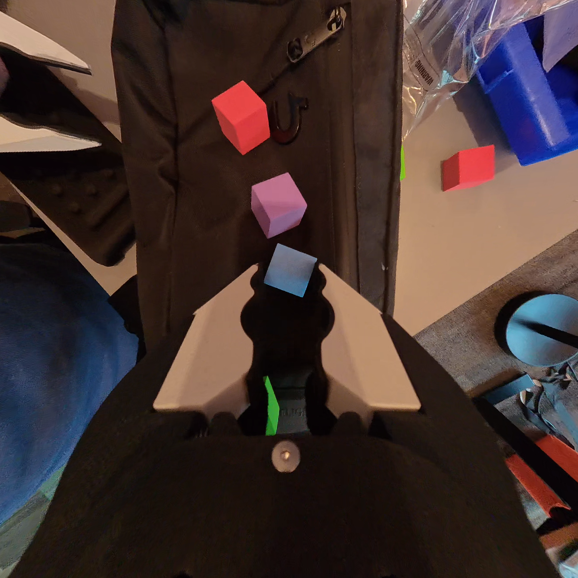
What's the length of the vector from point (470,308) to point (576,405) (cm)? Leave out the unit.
79.0

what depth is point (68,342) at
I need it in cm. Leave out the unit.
32.7

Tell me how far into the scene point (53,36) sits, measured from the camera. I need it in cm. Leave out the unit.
22.4

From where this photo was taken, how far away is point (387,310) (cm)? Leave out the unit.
17.5

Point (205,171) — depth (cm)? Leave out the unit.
17.9

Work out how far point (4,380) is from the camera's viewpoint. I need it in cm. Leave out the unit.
25.0

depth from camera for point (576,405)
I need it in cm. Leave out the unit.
129.8

